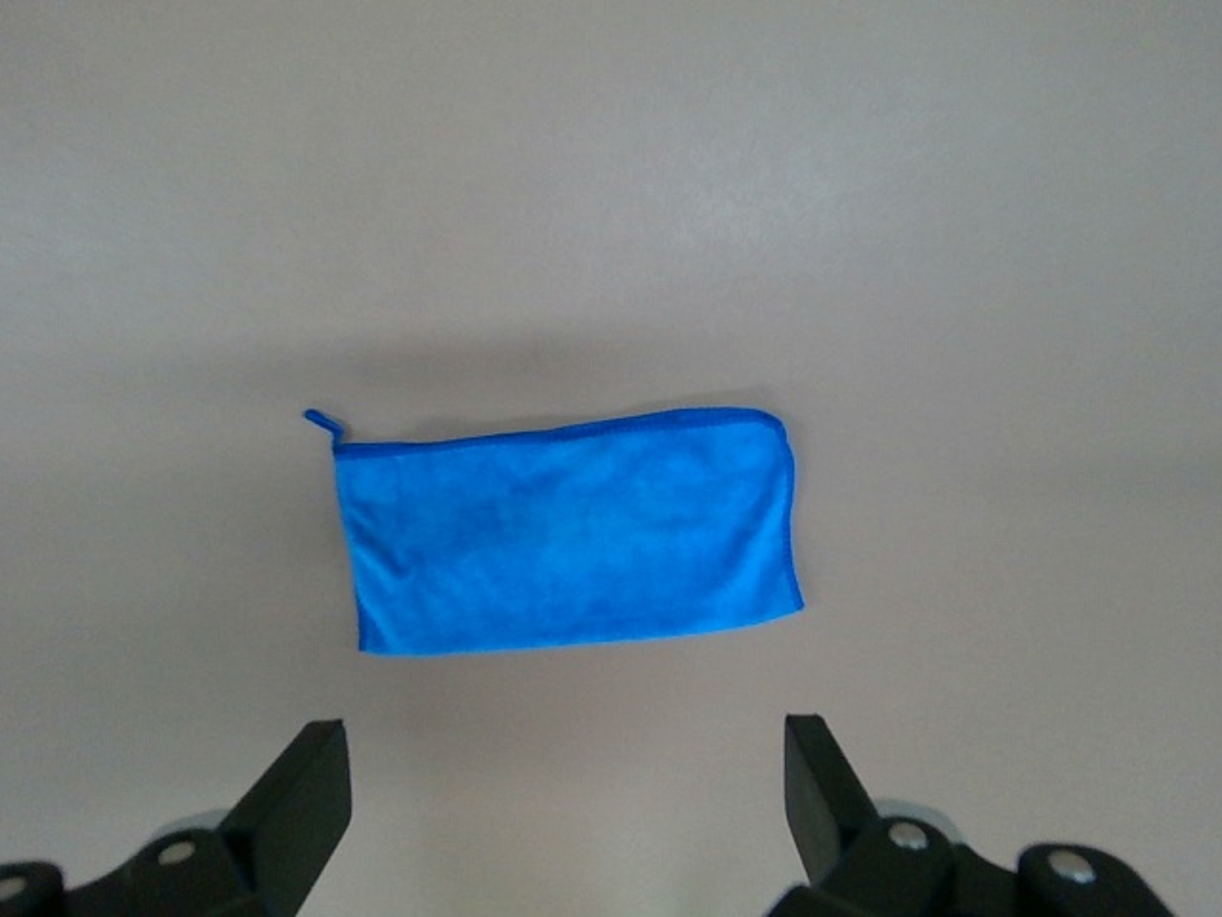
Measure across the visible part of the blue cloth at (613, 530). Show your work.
True span ~ 28.9 cm
Edge pixels: (345, 533), (788, 529)
Span in pixels = sqrt((788 - 345)**2 + (533 - 529)**2) = 443 px
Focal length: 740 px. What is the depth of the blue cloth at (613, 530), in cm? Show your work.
Distance from the camera = focal length * true span / span in pixels = 740 * 28.9 / 443 = 48.3 cm
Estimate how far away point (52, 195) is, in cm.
44.0
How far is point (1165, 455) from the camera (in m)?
0.47
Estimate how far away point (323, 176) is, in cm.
43.5
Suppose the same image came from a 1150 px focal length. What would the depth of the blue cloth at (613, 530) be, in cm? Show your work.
Distance from the camera = focal length * true span / span in pixels = 1150 * 28.9 / 443 = 75.0 cm
